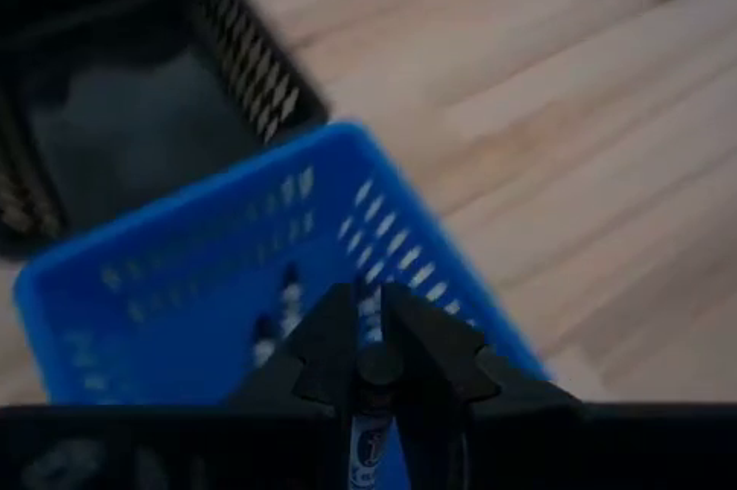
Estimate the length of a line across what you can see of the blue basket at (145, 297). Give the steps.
True span ≈ 12.2 cm
Opposite edges: (17, 283), (453, 249)
Apparent span = sqrt((453 - 17)^2 + (283 - 249)^2) = 437 px
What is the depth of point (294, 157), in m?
0.158
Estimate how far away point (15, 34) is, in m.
0.228
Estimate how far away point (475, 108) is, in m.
0.247
